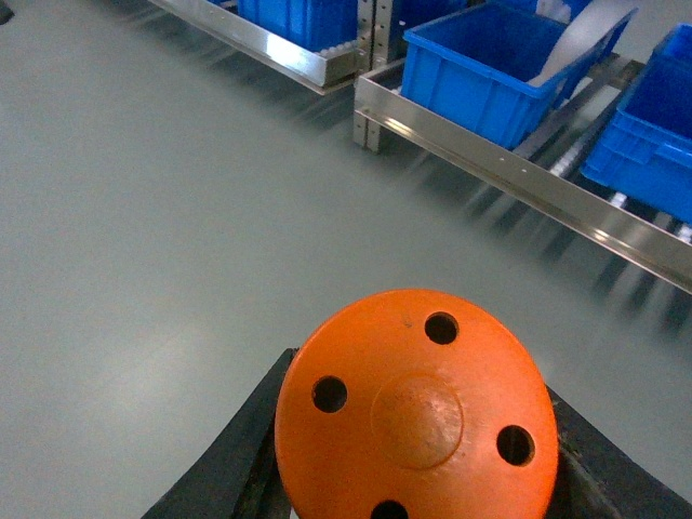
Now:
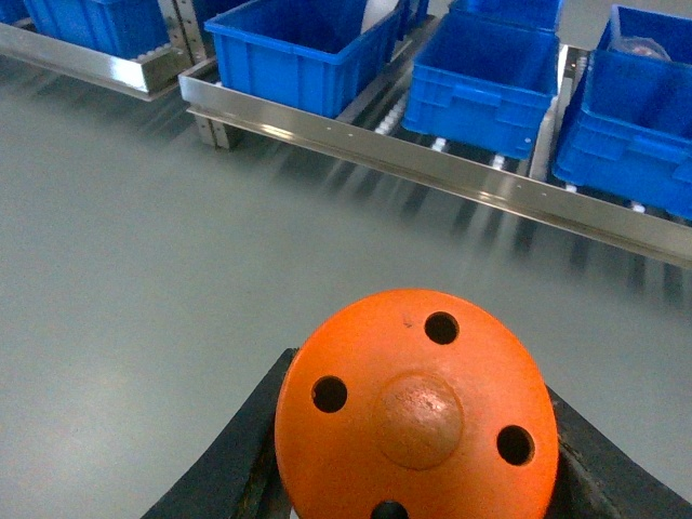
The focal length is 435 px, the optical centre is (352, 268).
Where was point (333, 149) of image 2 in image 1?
[496, 180]
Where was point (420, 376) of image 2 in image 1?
moved
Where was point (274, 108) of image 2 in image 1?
[448, 127]
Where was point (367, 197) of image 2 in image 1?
[507, 231]
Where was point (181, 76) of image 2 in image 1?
[361, 77]
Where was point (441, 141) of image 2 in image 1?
[621, 196]
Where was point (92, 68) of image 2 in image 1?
[277, 55]
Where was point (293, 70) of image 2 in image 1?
[483, 94]
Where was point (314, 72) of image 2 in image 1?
[506, 101]
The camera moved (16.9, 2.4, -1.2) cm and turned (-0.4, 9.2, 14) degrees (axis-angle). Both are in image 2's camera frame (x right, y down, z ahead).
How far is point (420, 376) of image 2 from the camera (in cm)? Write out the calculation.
Same point in image 1: it moved, so can't triangulate
Depth by eye ≈ 7.0 cm
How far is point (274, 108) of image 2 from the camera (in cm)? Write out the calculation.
Same point in image 1: (448, 127)
Lens distortion: small
Without the rotation = (448, 127) rotated by (0.4, -9.2, -14) degrees = (341, 116)
Parallax in x = 341 - 274 = 67 px
Pixels from centre = 341 - 352 = -11 px
Depth = (focal length × move right - pixels from centre × move ahead) / parallax = (435 × 16.9 - (-11) × (-1.2)) / 67 = (7351.5 - 13.2) / 67 = 7338.3 / 67 = 109.5 cm
